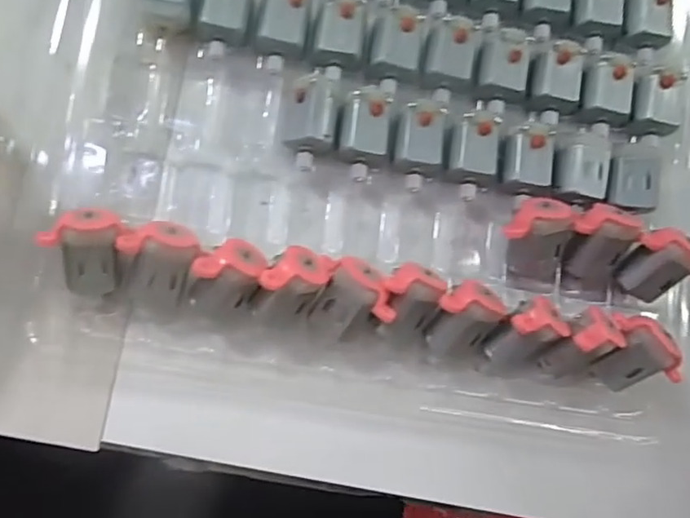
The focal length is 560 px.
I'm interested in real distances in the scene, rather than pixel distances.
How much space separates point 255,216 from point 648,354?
155 millimetres

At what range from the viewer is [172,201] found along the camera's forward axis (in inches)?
8.32

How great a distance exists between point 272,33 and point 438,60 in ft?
0.217

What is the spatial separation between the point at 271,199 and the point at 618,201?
138 mm

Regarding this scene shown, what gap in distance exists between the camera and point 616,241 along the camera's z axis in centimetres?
22.9

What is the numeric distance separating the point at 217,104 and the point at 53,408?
0.131 metres

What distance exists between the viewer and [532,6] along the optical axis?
24.2 cm

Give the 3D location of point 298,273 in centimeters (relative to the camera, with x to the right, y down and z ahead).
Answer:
(-1.6, 0.5, 18.9)

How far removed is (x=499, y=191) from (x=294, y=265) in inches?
3.77

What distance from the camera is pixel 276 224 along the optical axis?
220 millimetres

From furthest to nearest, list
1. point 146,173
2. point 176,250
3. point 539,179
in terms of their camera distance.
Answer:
1. point 539,179
2. point 146,173
3. point 176,250

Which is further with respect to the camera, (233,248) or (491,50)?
(491,50)

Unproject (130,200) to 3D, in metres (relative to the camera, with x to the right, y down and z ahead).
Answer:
(-0.082, -0.022, 0.206)

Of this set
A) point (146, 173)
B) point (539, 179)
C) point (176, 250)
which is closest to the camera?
point (176, 250)

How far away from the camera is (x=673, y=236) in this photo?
0.756 ft

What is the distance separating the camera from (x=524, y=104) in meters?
0.243

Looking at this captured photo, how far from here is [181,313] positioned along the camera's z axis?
0.200m

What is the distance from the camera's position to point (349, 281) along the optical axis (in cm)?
20.1

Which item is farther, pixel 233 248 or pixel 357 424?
pixel 357 424

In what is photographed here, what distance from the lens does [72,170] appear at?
0.658 ft

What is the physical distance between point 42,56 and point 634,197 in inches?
9.32

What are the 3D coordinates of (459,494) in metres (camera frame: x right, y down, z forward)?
(0.045, 0.096, 0.235)

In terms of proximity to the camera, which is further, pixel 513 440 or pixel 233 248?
pixel 513 440
